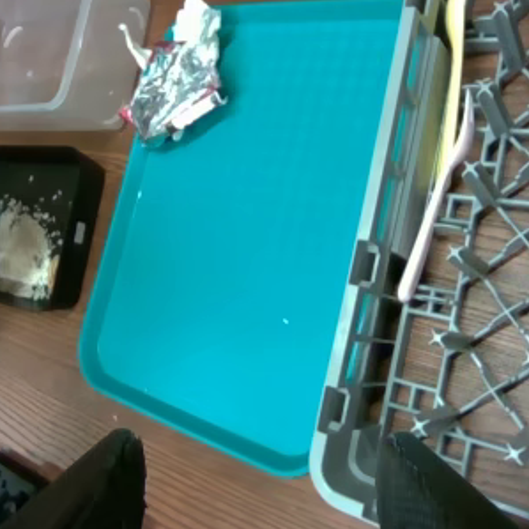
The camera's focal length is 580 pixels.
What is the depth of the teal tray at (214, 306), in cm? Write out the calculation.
Real size ~ 41.5 cm
Edge pixels: (187, 434), (277, 3)
Size in the image = sqrt((277 - 187)**2 + (434 - 3)**2) = 440 px
Distance = focal length * real size / size in the image = 580 * 41.5 / 440 = 54.7 cm
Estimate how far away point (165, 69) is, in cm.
55.9
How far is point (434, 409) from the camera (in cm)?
40.8
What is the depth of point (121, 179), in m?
0.640
